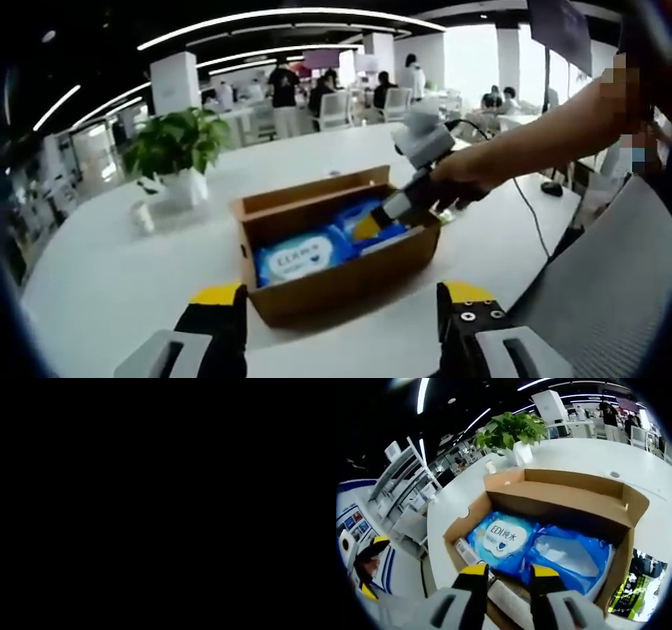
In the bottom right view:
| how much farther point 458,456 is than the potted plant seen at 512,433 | 481.3 cm. |
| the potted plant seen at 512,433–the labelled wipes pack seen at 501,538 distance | 45.0 cm. |
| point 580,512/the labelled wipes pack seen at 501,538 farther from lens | The labelled wipes pack seen at 501,538. |
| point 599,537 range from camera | 10.3 cm. |
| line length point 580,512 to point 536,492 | 10.1 cm. |
